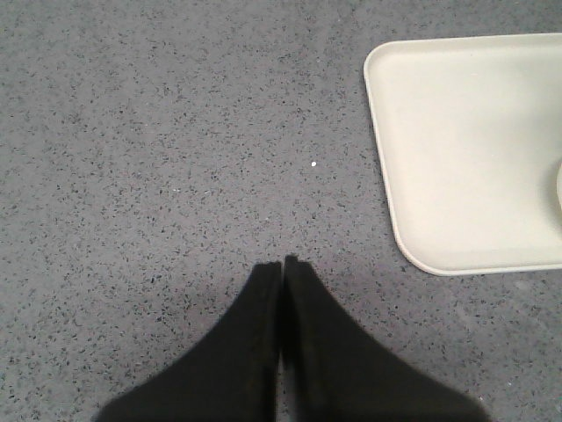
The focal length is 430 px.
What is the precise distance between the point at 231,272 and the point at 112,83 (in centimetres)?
21.4

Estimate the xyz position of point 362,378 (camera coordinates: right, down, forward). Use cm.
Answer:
(1.2, 2.9, 6.7)

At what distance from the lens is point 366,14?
43.9 centimetres

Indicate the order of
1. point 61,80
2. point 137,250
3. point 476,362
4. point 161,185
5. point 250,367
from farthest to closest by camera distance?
point 61,80 → point 161,185 → point 137,250 → point 476,362 → point 250,367

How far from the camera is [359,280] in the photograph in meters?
0.313

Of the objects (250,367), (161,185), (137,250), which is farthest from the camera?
(161,185)

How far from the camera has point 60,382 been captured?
28.4 cm

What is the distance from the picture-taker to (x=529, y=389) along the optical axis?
0.281m

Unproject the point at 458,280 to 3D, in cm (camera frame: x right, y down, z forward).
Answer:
(12.8, 6.4, 31.3)

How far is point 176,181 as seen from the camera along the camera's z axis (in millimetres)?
351

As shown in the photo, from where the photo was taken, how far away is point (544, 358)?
11.37 inches

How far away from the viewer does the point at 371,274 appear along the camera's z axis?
315 millimetres

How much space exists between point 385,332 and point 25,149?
0.324 meters

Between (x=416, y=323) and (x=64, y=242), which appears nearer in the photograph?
(x=416, y=323)

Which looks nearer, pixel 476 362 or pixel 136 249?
pixel 476 362

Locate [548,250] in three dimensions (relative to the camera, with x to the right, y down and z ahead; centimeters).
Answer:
(19.7, 4.3, 32.1)

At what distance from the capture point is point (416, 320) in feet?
0.986

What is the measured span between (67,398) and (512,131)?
392 millimetres

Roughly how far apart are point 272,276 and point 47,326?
256 mm

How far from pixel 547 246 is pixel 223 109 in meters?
0.281

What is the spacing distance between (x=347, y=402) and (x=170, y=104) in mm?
362

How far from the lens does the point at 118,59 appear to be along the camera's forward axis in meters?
0.413

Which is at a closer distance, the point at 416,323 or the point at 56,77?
the point at 416,323
